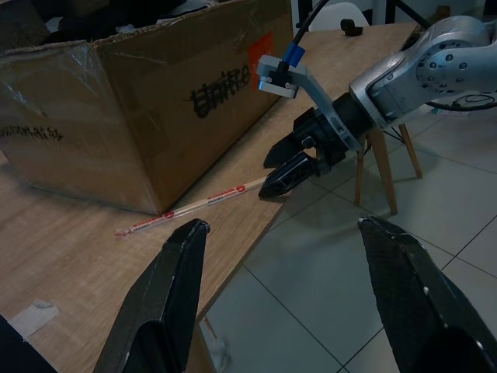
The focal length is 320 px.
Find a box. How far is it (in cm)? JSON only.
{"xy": [118, 120], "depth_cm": 29.0}
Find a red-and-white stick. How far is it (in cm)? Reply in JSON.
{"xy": [241, 189], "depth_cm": 34.9}
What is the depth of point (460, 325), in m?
0.063
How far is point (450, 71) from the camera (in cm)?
26.5
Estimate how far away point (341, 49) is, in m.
0.794
